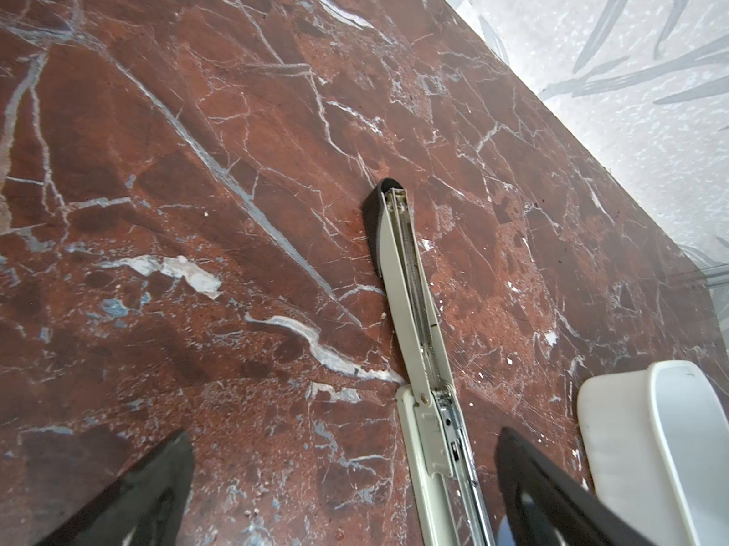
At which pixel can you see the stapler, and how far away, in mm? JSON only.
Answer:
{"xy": [408, 292], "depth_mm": 209}

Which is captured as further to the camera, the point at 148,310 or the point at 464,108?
the point at 464,108

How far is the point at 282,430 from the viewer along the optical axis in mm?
165

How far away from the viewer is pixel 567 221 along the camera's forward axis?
430 mm

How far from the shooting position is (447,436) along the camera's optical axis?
18.7cm

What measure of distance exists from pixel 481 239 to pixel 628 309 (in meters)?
0.299

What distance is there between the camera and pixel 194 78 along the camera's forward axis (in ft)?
0.633

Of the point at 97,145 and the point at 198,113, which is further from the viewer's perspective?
the point at 198,113

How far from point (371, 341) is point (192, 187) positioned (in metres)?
0.145

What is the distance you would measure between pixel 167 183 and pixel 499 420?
0.287m

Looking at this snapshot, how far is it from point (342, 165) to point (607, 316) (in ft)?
1.273

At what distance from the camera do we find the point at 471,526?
18.1cm

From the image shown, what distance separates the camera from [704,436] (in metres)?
0.349

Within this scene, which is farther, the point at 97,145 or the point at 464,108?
the point at 464,108

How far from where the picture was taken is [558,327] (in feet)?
1.132

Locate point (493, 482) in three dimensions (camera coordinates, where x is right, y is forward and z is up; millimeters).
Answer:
(95, 237, -146)

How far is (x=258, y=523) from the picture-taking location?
14.7 cm

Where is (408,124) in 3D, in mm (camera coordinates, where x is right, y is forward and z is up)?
(42, 303, 136)
